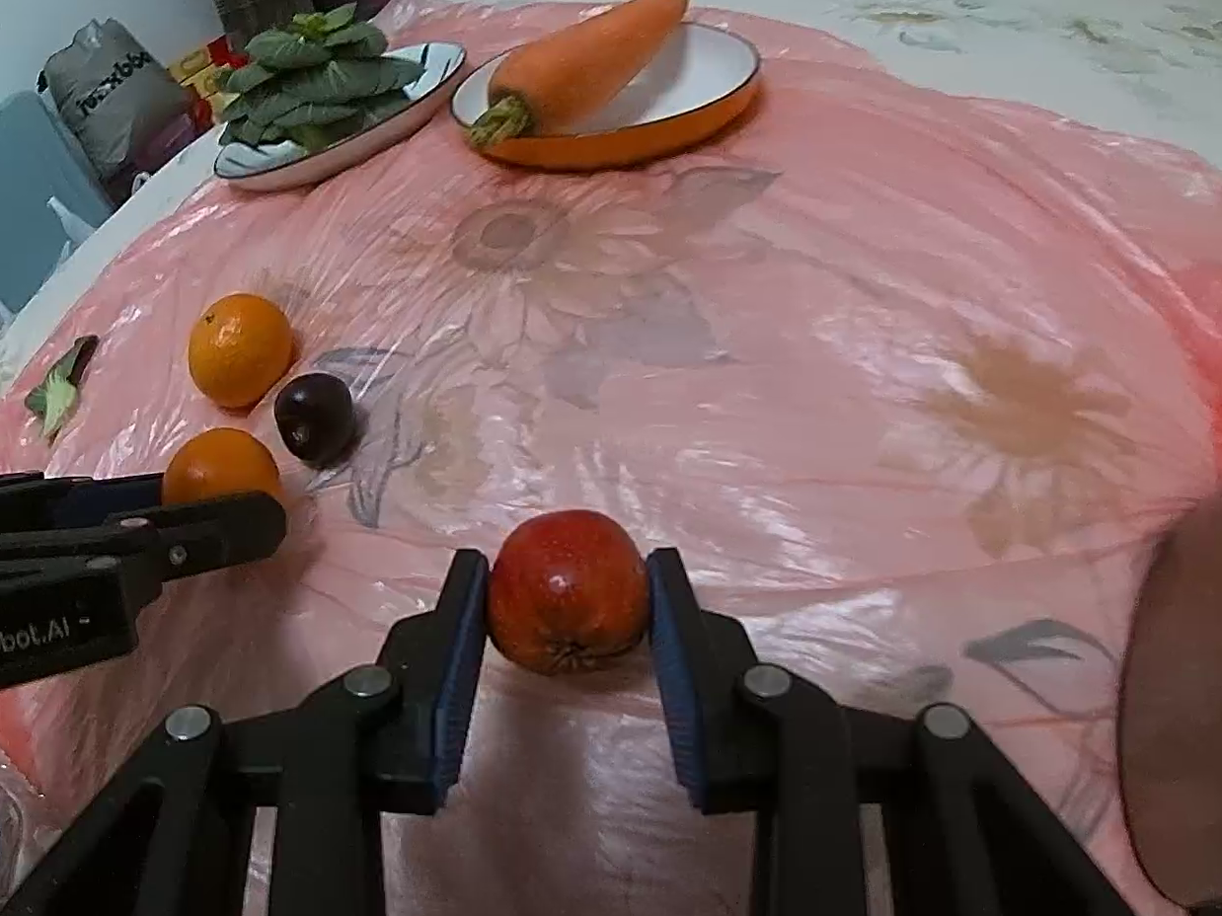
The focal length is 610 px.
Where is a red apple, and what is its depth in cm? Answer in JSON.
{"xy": [569, 591], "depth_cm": 10.0}
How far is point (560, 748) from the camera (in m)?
0.121
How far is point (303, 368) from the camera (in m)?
0.218
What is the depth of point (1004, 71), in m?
0.259
